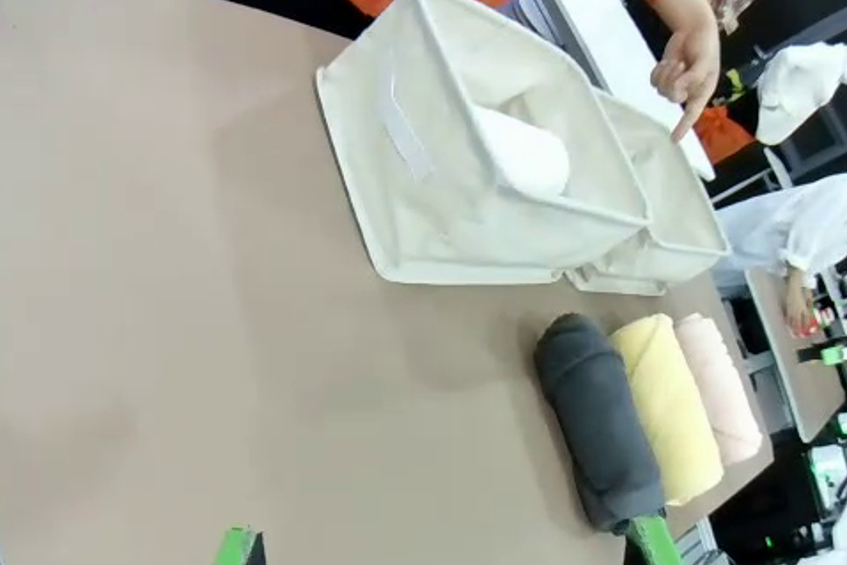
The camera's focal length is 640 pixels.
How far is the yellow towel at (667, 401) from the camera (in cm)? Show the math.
True size ≈ 20.8 cm
Endpoints: (640, 321), (699, 494)
Size in pixels = √((699 - 640)² + (494 - 321)²) = 183 px
Depth = focal length · true size / size in pixels = 640 · 20.8 / 183 = 72.7 cm
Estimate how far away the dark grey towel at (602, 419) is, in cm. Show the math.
True size ≈ 6.9 cm
Endpoints: (564, 433), (635, 409)
Size in pixels = √((635 - 564)² + (433 - 409)²) = 75 px
Depth = focal length · true size / size in pixels = 640 · 6.9 / 75 = 58.9 cm
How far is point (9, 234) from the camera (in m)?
0.305
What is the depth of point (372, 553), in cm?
40.7
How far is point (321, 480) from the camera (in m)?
0.401
